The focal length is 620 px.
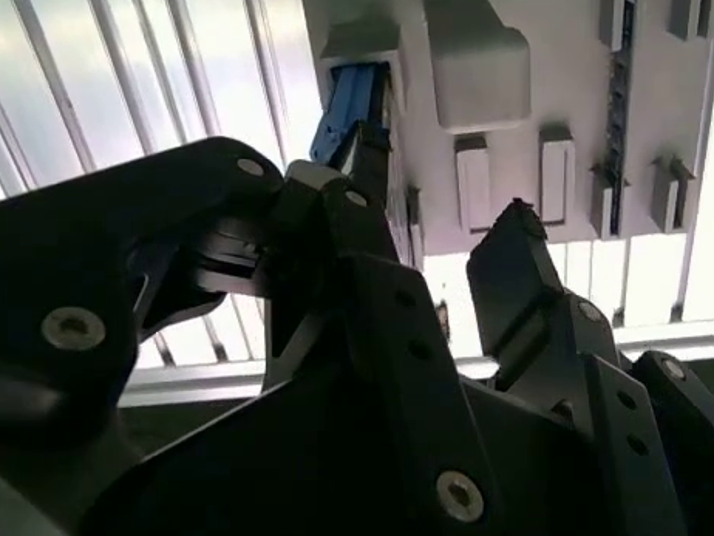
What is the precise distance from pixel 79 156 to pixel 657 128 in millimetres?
336

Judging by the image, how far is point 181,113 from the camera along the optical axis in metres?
0.35

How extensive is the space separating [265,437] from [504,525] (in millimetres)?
27

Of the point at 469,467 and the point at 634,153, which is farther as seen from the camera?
the point at 634,153

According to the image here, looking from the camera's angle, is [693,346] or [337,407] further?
[693,346]

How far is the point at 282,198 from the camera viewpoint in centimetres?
10.9

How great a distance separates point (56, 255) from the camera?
75 millimetres

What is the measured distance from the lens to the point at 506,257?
0.14m

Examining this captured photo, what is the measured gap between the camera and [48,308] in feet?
0.22

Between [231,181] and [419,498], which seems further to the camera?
[231,181]

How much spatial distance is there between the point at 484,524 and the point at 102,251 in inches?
2.16

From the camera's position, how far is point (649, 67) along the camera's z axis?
30.8 cm

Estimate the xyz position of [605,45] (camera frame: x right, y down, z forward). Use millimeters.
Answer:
(129, -116, 303)

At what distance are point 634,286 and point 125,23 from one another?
34.5 centimetres

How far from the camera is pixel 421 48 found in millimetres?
312

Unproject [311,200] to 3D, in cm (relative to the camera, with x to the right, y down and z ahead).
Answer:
(-0.8, -1.2, 11.2)

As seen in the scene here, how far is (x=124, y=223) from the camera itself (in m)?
0.08
